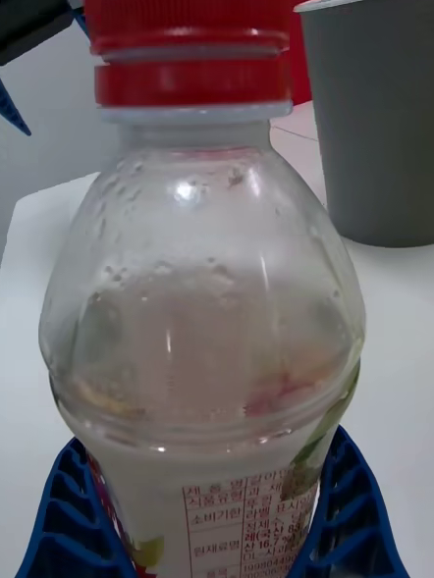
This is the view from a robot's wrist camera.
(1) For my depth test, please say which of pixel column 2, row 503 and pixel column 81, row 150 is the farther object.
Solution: pixel column 81, row 150
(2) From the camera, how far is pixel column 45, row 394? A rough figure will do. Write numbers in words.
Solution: thirty-three centimetres
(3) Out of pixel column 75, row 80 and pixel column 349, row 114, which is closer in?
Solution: pixel column 349, row 114
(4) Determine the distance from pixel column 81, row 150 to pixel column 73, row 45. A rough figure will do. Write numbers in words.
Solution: thirty-six centimetres
